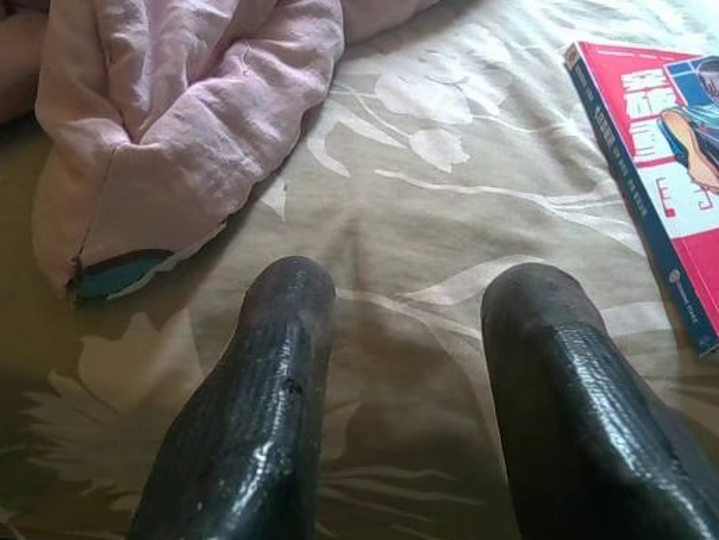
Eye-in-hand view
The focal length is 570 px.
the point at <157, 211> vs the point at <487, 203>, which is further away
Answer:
the point at <487, 203>
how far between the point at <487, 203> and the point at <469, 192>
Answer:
roughly 0.9 centimetres
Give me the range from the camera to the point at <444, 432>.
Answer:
roughly 21.6 centimetres
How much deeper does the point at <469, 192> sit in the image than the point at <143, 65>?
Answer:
roughly 5.2 centimetres
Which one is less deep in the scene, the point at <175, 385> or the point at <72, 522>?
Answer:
the point at <175, 385>
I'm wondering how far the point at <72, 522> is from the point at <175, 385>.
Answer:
roughly 17.1 centimetres
